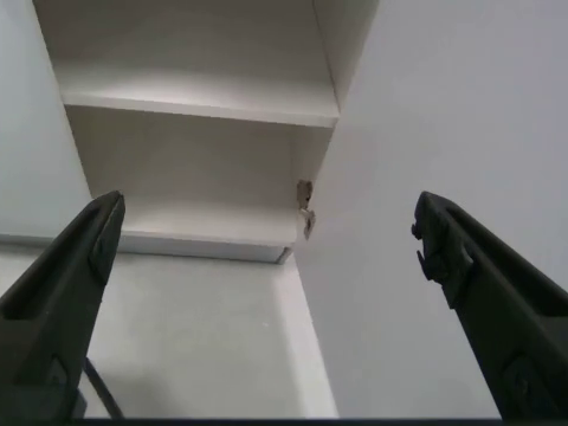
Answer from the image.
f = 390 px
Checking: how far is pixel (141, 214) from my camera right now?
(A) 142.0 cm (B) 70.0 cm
B
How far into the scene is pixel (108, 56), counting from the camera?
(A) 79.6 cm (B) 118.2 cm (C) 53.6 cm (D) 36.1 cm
C
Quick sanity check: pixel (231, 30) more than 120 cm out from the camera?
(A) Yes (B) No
B
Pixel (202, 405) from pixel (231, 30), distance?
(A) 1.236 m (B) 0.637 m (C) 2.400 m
B
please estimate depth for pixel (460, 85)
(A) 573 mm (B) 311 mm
B
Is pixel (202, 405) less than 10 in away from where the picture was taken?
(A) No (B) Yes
A
